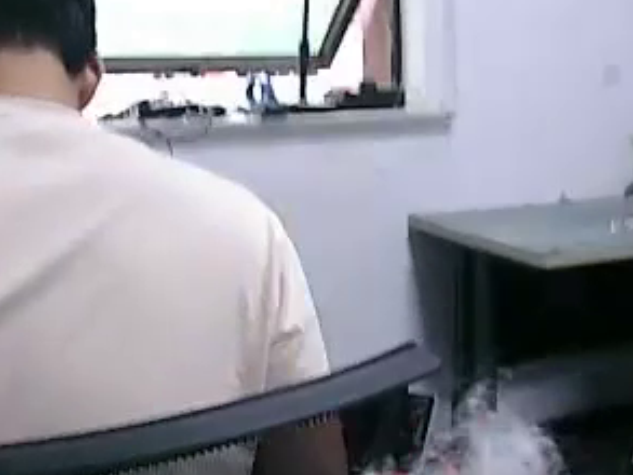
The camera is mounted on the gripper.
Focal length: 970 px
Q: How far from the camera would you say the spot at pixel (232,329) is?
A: About 734 millimeters
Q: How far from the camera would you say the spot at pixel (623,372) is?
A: About 2687 millimeters
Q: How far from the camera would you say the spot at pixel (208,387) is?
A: About 716 millimeters
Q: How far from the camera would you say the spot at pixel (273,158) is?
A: About 2342 millimeters
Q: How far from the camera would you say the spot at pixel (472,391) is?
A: About 2354 millimeters
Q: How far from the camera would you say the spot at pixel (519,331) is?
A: About 2478 millimeters
